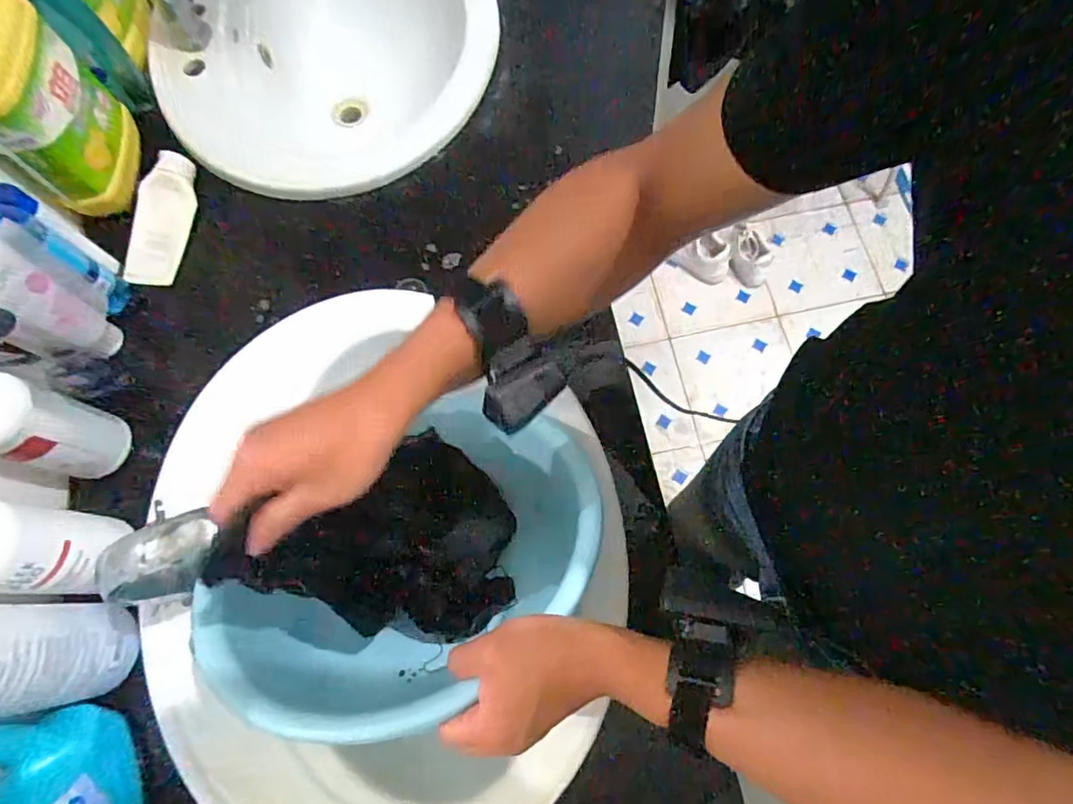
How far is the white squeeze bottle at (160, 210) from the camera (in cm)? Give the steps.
Opposite edges: (176, 152), (151, 286)
True size ≈ 15.8 cm
Size in pixels = sqrt((176 - 151)^2 + (286 - 152)^2) = 136 px
Focal length ≈ 540 px
Depth = focal length * true size / size in pixels = 540 * 15.8 / 136 = 62.7 cm
